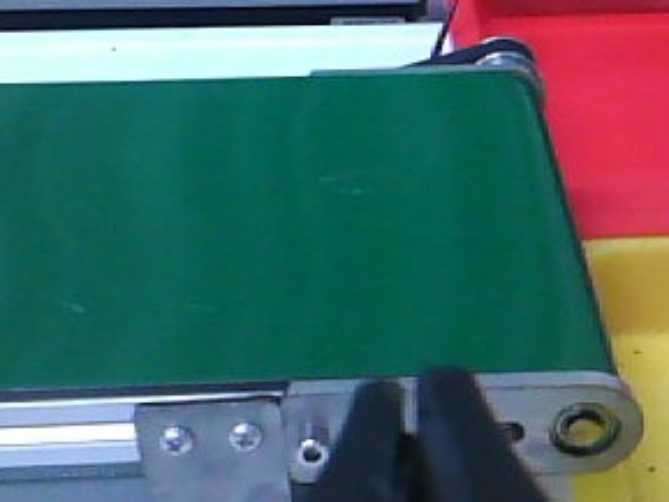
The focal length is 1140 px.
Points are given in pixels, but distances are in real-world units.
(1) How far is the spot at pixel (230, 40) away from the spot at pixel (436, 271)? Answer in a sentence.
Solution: Measured in 3D, the distance from the spot at pixel (230, 40) to the spot at pixel (436, 271) is 308 mm.
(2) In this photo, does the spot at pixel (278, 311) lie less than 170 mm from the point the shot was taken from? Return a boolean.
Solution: False
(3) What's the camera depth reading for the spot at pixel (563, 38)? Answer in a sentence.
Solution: The spot at pixel (563, 38) is at a depth of 552 mm.
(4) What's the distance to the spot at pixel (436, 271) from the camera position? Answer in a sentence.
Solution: Relative to the camera, the spot at pixel (436, 271) sits at a depth of 294 mm.
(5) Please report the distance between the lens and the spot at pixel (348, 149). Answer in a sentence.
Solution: The distance between the camera and the spot at pixel (348, 149) comes out to 345 mm.
